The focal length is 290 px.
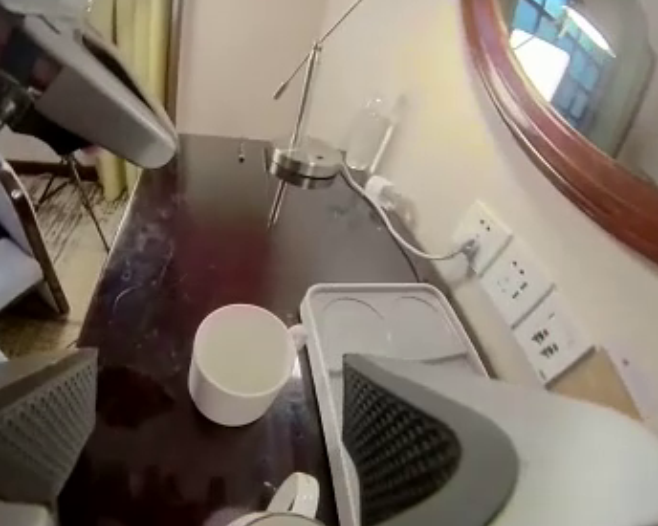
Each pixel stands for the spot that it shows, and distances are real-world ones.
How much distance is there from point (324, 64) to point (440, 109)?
0.726m

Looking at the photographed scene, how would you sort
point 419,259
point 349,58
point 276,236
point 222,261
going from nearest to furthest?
1. point 222,261
2. point 276,236
3. point 419,259
4. point 349,58

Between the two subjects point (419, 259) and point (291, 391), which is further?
point (419, 259)

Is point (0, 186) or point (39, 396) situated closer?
point (39, 396)

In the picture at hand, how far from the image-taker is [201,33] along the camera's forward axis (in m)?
0.842

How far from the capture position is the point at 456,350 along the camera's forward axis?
41.0cm

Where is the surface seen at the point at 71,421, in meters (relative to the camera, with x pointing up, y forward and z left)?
(-0.060, 0.067, 0.079)

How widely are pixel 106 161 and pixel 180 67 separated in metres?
0.680

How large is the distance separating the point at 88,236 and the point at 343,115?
1283 mm

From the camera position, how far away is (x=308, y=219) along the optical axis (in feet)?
1.775

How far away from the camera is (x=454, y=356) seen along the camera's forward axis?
1.332ft

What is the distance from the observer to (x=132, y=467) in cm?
19.2

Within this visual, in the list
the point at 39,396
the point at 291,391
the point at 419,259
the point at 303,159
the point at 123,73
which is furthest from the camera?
the point at 303,159

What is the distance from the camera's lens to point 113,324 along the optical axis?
0.264 m

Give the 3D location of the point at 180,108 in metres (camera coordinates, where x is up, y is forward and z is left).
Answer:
(0.686, 1.026, 0.620)

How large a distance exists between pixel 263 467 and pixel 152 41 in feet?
4.488

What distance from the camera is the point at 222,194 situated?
1.650 ft

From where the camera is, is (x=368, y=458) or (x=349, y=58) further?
(x=349, y=58)

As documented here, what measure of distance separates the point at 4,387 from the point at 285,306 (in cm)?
34.2

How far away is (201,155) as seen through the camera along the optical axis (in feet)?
1.892

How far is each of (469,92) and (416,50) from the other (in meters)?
0.211

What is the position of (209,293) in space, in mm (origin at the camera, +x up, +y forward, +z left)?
(-43, 349, 149)

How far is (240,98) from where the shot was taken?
3.603 feet
